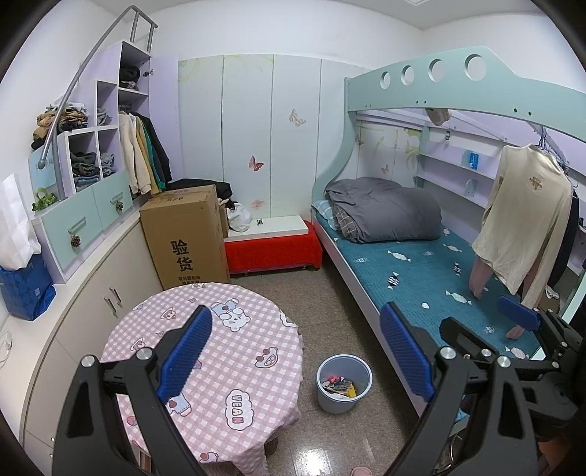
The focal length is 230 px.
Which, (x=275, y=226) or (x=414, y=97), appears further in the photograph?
(x=275, y=226)

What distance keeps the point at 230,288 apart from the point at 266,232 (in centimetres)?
108.8

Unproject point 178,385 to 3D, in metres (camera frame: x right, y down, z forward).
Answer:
(-0.051, 0.062, 0.075)

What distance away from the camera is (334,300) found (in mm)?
1648

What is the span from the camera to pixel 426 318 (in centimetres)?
89.3

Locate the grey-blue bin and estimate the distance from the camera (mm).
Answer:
(343, 383), 958 mm

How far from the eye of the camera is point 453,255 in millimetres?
1373

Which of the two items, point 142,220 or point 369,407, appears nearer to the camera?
point 369,407

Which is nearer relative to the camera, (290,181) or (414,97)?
(414,97)

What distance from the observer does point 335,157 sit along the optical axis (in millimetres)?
1860

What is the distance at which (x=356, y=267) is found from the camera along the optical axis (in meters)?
1.29

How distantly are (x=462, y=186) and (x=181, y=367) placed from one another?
2115 mm

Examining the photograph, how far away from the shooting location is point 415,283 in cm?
113.0

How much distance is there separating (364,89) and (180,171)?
1.56m

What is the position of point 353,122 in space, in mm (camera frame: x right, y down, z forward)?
(510, -1060, 1708)

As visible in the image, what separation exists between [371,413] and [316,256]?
1297mm

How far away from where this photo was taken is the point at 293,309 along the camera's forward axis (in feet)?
5.15

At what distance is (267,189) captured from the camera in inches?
75.12
